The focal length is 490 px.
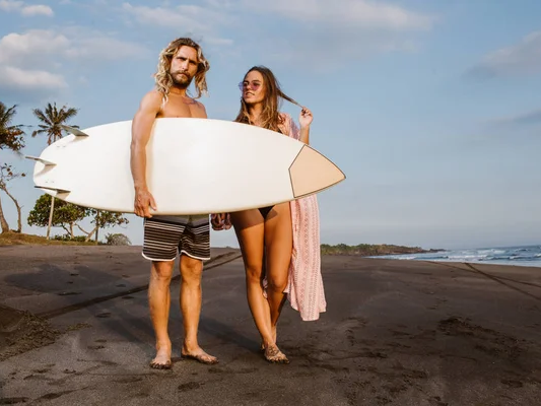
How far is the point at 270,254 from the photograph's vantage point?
2.78 metres

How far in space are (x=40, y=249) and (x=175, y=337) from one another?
7033 millimetres

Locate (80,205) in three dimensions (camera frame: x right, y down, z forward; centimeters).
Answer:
(-115, 2, 298)

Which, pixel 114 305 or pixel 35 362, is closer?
pixel 35 362

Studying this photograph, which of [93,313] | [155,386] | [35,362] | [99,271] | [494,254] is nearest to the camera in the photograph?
[155,386]

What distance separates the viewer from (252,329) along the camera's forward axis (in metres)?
3.56

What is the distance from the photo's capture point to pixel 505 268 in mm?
8306

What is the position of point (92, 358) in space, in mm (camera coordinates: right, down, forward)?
(-971, 851, 2695)

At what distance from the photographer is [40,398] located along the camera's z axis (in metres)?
2.05

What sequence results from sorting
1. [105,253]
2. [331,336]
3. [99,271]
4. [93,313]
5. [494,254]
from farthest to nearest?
[494,254] > [105,253] > [99,271] > [93,313] > [331,336]

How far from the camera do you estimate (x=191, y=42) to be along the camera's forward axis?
109 inches

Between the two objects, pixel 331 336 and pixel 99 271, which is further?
pixel 99 271

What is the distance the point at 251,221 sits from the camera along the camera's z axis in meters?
2.75

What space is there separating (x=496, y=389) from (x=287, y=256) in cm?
122

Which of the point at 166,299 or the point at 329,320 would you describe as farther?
the point at 329,320

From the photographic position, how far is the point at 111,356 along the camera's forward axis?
2737mm

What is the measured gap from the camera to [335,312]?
421cm

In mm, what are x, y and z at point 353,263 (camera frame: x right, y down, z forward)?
(1428, 1035, 8406)

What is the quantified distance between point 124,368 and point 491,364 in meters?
1.95

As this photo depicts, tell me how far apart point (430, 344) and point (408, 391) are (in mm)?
974

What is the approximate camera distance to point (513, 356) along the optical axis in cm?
282

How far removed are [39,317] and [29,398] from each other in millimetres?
1985

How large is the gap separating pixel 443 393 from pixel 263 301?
105 centimetres
